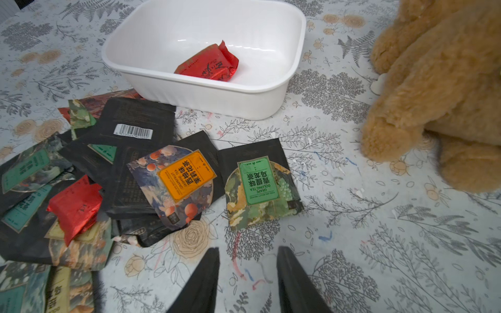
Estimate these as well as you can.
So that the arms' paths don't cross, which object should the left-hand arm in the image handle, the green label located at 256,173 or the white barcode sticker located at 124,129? The white barcode sticker
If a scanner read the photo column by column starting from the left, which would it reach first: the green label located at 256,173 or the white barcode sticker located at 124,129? The white barcode sticker
